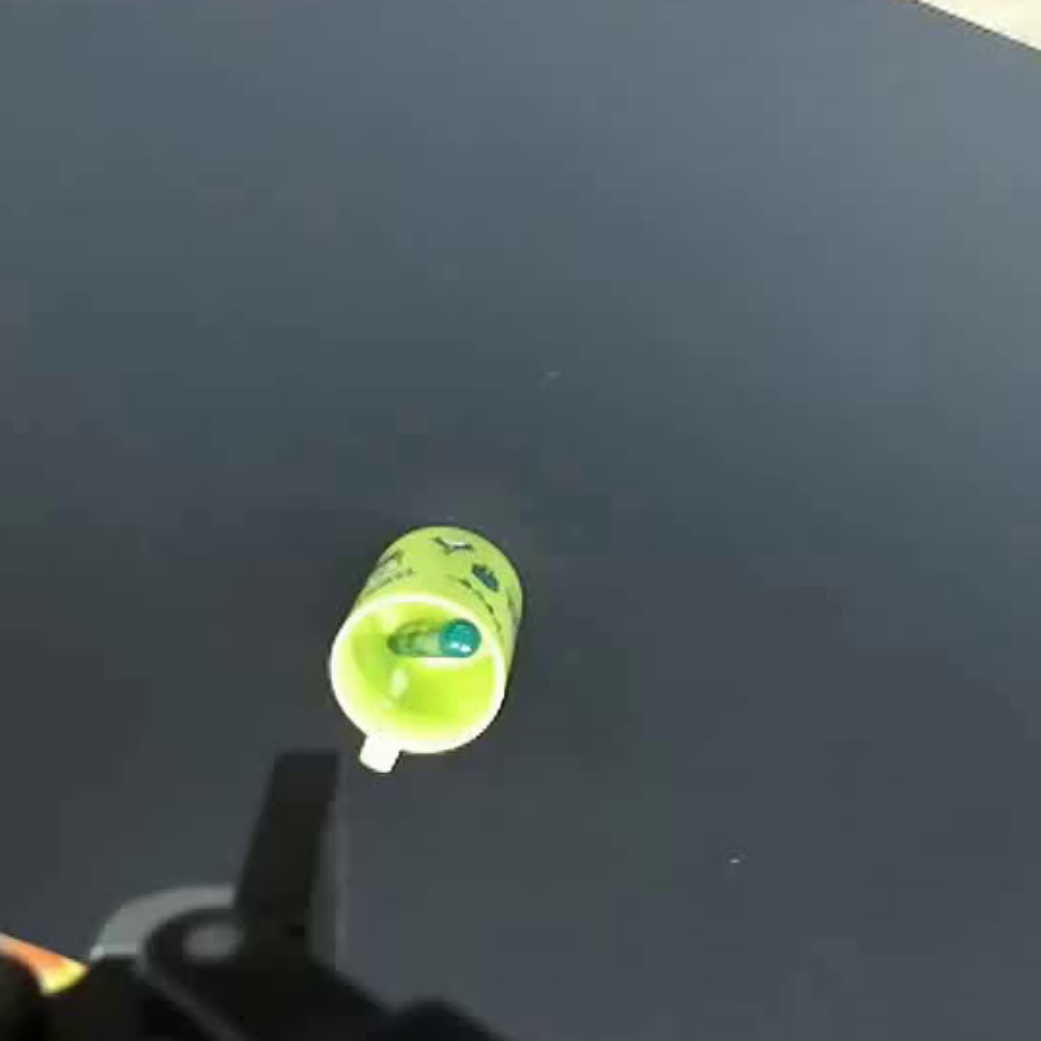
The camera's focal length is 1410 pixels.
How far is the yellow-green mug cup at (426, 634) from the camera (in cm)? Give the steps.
True size ≈ 12.3 cm
Endpoints: (398, 755), (451, 528)
Apparent size = √((451 - 398)² + (755 - 528)²) = 233 px
Distance = focal length × true size / apparent size = 1410 × 12.3 / 233 = 74.4 cm
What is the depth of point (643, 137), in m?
0.655
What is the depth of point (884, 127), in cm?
64.1
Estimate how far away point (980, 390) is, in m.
0.686
